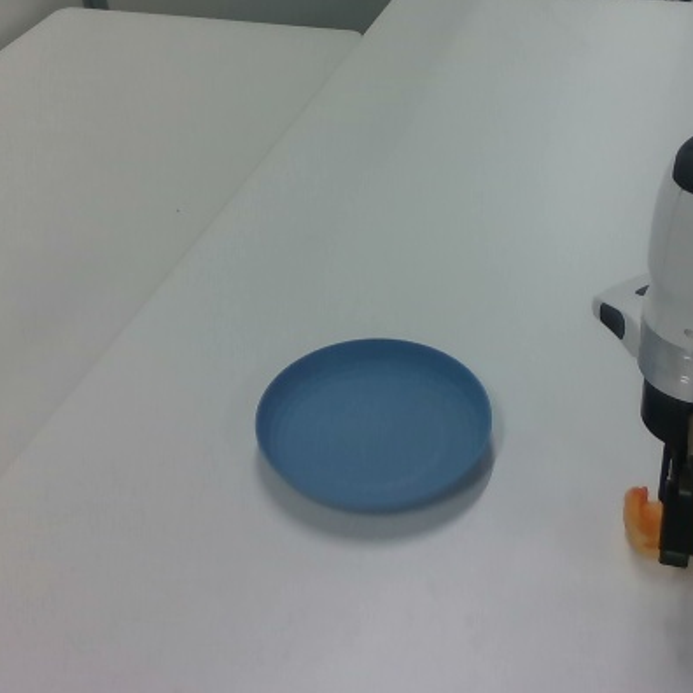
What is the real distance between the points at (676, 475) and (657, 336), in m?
0.123
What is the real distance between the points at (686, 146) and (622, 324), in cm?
15.6
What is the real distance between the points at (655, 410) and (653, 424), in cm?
1.4
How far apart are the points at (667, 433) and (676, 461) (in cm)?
2.5
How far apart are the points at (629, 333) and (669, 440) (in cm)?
8.3
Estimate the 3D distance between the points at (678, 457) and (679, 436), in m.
0.021
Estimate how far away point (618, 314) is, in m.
0.773
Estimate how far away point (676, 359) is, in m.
0.713
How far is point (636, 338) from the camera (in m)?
0.750
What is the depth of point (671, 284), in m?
0.684
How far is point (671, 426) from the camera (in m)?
0.760
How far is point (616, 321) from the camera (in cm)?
78.1
